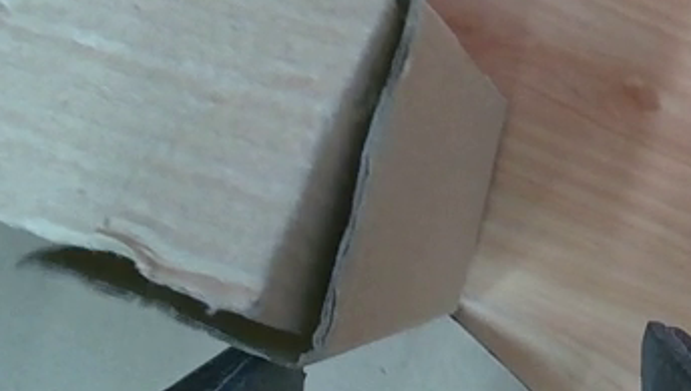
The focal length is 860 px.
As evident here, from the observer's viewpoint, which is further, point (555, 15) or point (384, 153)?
point (555, 15)

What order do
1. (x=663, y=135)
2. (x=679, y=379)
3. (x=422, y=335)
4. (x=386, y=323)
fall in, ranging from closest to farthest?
(x=679, y=379) < (x=386, y=323) < (x=663, y=135) < (x=422, y=335)

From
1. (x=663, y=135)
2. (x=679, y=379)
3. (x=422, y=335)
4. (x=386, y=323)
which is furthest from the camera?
(x=422, y=335)

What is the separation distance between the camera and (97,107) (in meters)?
0.124

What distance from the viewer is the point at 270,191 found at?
4.53 inches

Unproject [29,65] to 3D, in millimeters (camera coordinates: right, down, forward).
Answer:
(-43, -18, 128)

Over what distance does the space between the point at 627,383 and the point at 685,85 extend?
72 millimetres

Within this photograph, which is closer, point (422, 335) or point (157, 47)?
point (157, 47)

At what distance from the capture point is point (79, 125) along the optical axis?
12.4cm

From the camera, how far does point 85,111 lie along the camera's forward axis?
0.407ft

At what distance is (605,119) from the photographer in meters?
0.195

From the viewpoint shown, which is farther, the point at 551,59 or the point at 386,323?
the point at 551,59

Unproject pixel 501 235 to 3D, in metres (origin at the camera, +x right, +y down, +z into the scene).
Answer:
(0.038, 0.010, 0.206)

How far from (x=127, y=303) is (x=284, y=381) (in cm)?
11.7

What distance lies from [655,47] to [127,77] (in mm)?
120

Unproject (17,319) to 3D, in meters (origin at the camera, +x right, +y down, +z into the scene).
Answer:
(-0.091, 0.036, 0.257)

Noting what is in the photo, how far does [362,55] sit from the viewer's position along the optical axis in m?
0.118

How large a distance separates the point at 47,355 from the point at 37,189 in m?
0.146

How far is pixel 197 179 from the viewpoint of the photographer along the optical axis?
117mm

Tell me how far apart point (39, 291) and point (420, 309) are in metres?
0.130

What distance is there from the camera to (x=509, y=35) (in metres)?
0.201

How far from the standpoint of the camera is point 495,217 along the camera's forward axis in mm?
206
